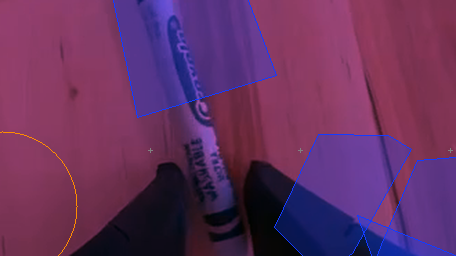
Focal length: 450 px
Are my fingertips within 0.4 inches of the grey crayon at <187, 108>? No.
